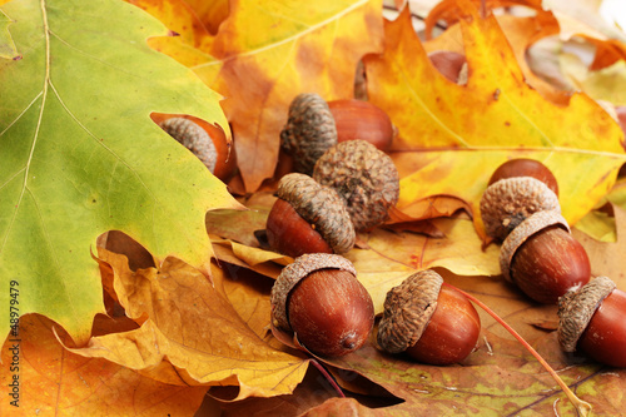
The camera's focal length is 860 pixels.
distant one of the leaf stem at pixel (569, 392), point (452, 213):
point (452, 213)
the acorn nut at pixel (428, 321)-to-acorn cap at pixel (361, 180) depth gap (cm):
3
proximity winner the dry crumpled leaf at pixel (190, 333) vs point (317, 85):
dry crumpled leaf at pixel (190, 333)
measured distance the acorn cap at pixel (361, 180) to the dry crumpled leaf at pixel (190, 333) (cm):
7
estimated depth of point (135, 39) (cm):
20
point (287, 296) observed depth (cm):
19
